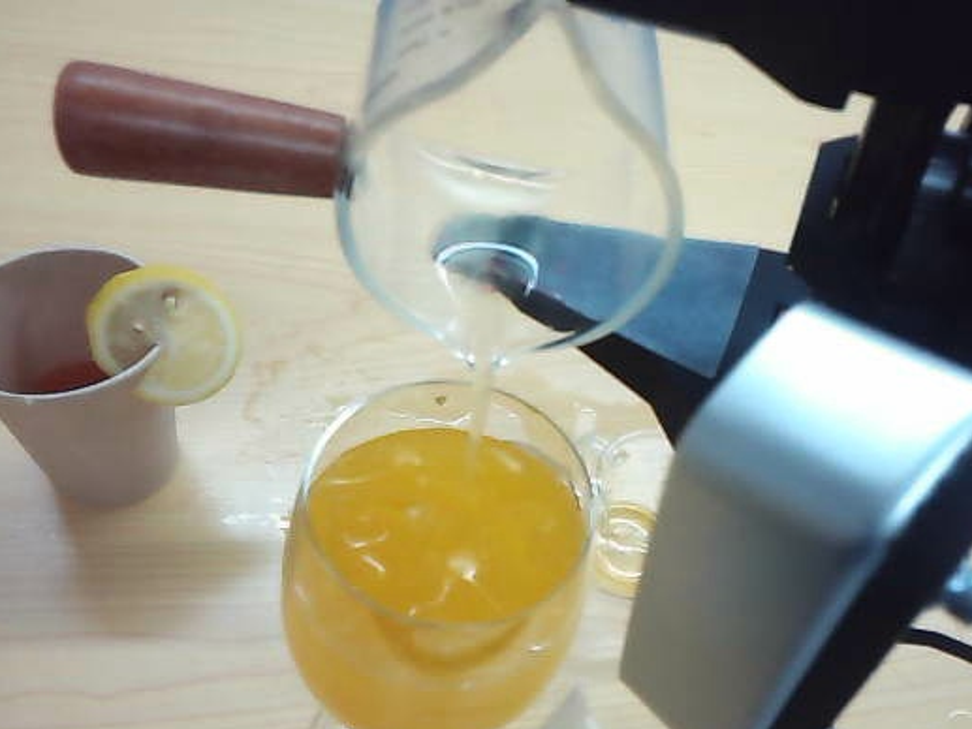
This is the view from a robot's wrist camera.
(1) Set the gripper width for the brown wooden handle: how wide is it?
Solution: About 1.6 cm, judging by the image.
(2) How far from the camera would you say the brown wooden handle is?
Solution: 14.2 cm or so.
